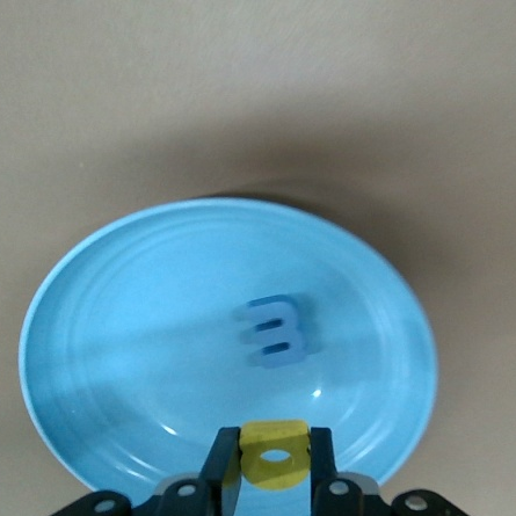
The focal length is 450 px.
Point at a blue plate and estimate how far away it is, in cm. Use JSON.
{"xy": [201, 315], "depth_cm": 22.1}
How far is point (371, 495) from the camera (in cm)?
12.6
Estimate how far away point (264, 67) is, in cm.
18.2
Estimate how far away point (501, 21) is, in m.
0.178
